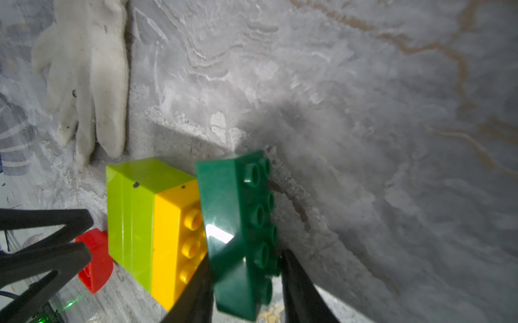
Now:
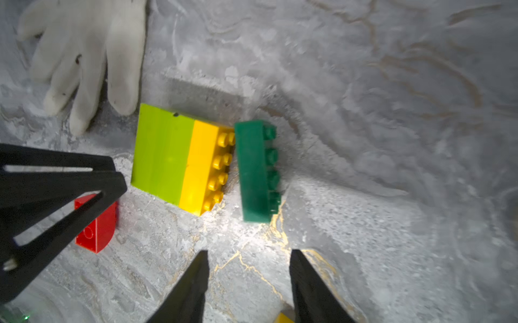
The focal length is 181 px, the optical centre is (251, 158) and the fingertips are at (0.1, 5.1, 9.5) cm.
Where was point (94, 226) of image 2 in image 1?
[89, 268]
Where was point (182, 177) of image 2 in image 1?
[150, 261]
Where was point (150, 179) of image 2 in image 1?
[120, 251]
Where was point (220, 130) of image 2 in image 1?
[185, 209]
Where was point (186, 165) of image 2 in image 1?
[153, 249]
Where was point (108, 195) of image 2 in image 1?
[65, 273]
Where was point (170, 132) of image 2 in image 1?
[132, 204]
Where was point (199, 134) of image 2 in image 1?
[160, 214]
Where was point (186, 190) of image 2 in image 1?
[155, 277]
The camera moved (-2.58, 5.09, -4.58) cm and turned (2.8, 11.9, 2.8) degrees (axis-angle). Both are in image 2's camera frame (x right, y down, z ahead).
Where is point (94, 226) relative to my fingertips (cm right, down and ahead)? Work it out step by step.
Match in image 1: (89, 268)
Lens distortion: small
With the camera's turn undone = (89, 268) rotated by (-2.8, -11.9, -2.8) degrees = (3, 323)
Disparity in y = 323 - 226 = 97 px
Pixels from centre = 323 - 158 = 165 px
Depth = (focal length * move down - pixels from centre * move ahead) / disparity = (181 * 5.09 - 165 * (-4.58)) / 97 = (921.29 - (-755.7)) / 97 = 1676.99 / 97 = 17.3 cm
Right of the camera ~ -15.0 cm
Down from the camera ~ 6.1 cm
Offset = (right, down, depth) - fingertips = (-15.0, 6.1, 17.3) - (0.1, 5.1, 9.5) = (-15.1, 1.0, 7.8) cm
Between the fingers? no
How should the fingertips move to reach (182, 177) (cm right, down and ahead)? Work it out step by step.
Match in image 1: (150, 261)
Lens distortion: small
With the camera's turn undone = (150, 261) rotated by (-2.8, -11.9, -2.8) degrees = (95, 298)
Disparity in y = 298 - 177 = 121 px
Pixels from centre = 298 - 158 = 140 px
Depth = (focal length * move down - pixels from centre * move ahead) / disparity = (181 * 5.09 - 140 * (-4.58)) / 121 = (921.29 - (-641.2)) / 121 = 1562.49 / 121 = 12.9 cm
Right of the camera = (x - centre x) * depth / focal length = (182 - 251) * 12.9 / 181 = -4.9 cm
Down from the camera = (y - centre y) * depth / focal length = (177 - 158) * 12.9 / 181 = 1.4 cm
Offset = (right, down, depth) - fingertips = (-4.9, 1.4, 12.9) - (0.1, 5.1, 9.5) = (-5.0, -3.7, 3.4) cm
Between the fingers? no
